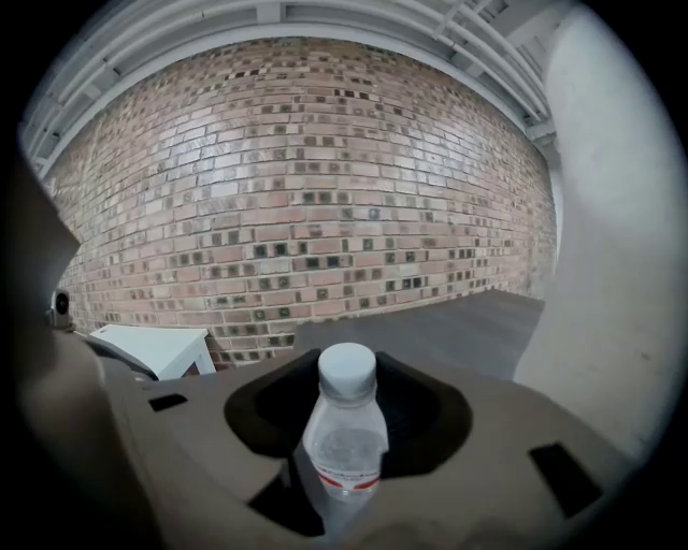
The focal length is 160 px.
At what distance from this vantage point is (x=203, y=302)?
514 mm

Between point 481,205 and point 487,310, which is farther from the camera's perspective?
point 481,205

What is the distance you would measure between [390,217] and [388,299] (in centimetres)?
34.5

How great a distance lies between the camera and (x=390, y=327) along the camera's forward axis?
0.55 metres

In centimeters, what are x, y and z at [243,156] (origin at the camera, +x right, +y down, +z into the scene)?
(-38.6, -44.0, 47.6)

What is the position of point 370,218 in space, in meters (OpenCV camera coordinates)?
(0.099, -0.211, 0.616)

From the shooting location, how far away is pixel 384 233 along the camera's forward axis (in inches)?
25.06

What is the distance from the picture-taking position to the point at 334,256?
0.61m

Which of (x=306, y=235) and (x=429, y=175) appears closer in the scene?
(x=306, y=235)

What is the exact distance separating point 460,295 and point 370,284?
560mm

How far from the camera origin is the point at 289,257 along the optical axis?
0.57 m

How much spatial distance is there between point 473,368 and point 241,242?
794mm

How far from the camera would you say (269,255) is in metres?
0.55

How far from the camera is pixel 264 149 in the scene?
1.610 ft

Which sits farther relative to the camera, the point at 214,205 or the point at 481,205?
the point at 481,205

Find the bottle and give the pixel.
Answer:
[341, 435]

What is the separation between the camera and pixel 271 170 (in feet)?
1.67

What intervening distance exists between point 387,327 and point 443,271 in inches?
16.87
